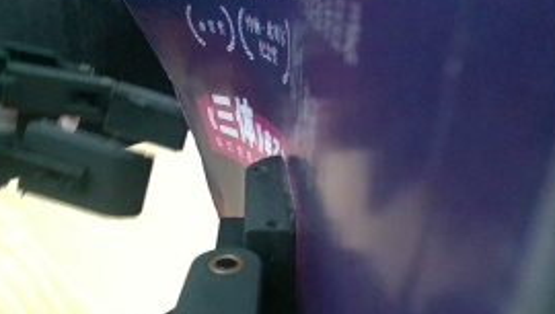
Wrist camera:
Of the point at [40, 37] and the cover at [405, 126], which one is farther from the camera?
point at [40, 37]
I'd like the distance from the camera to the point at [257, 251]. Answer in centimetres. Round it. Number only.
9
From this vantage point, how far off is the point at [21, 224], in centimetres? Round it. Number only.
43
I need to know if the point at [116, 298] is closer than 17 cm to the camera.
no
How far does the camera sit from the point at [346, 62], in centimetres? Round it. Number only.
6
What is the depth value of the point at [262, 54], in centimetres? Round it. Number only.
11
